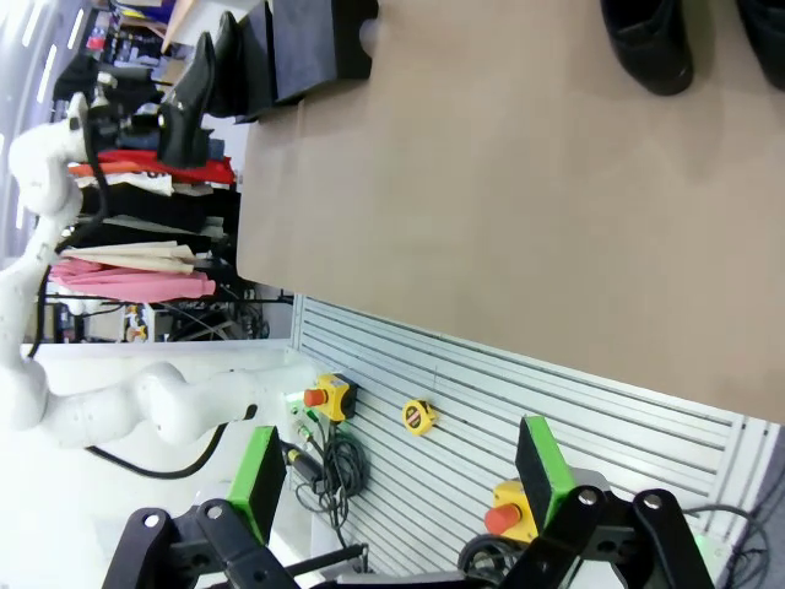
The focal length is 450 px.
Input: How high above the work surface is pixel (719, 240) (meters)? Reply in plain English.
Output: Its height is 0.000m.
